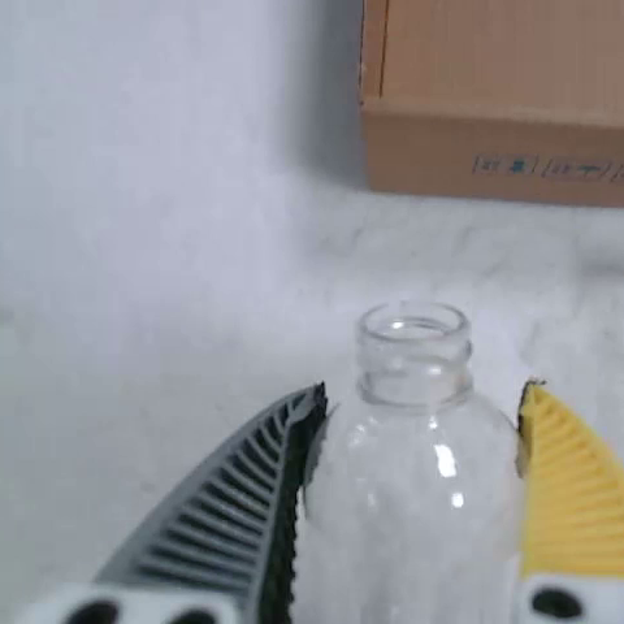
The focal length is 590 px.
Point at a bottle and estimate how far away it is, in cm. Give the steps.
Position in the image: (416, 493)
Opposite edges: (320, 457), (519, 476)
Size in pixels = √((519 − 320)² + (476 − 457)²) = 200 px
Actual size ≈ 3.8 cm
Depth = focal length × actual size / size in pixels = 590 × 3.8 / 200 = 11.2 cm
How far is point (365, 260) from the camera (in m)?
0.223
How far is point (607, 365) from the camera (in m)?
0.210
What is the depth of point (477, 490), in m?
0.106
